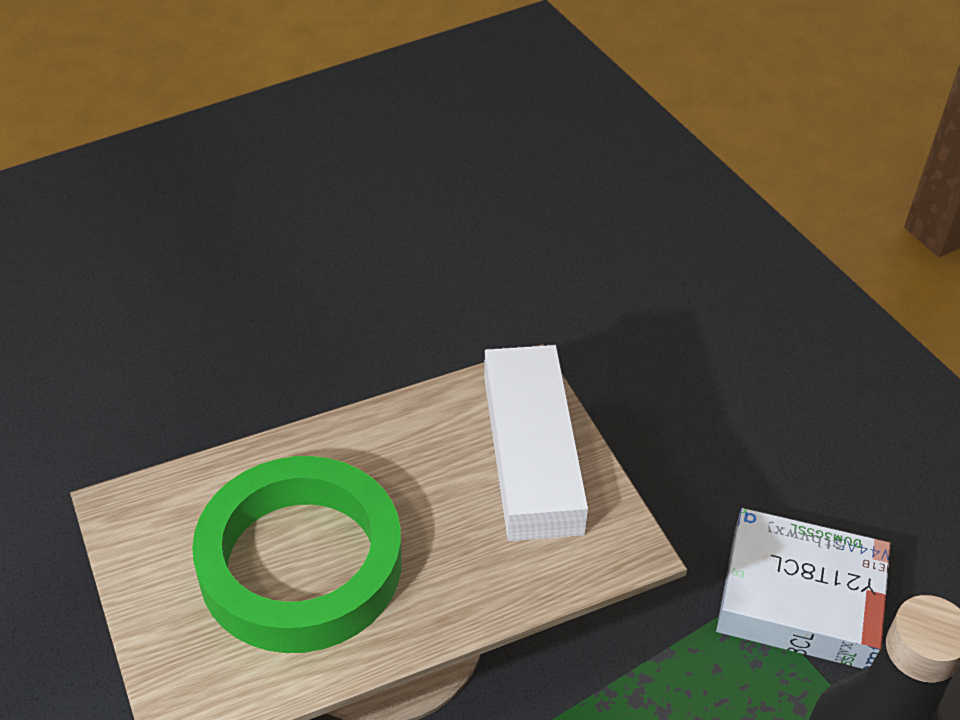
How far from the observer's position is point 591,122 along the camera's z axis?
111.7cm

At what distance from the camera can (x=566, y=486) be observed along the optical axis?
27.32 inches

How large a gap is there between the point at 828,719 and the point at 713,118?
7.225 ft

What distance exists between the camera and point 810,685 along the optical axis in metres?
0.762

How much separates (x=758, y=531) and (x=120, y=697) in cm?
39.0

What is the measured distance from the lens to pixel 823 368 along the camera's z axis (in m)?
0.931

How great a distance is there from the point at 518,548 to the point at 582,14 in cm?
238.5

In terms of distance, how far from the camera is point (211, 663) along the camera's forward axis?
2.122 feet

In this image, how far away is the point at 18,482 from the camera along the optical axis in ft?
2.795

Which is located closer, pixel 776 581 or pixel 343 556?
pixel 343 556

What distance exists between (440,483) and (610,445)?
0.192m

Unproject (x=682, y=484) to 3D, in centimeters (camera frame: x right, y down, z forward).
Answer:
(13.3, 8.2, 86.0)

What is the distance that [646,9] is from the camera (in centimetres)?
292.6

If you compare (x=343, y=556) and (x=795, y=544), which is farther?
(x=795, y=544)

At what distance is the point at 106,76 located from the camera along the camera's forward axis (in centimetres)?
272.5

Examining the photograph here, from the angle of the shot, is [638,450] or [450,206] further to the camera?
[450,206]

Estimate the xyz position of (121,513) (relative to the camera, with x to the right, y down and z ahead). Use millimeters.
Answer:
(-193, 83, 706)
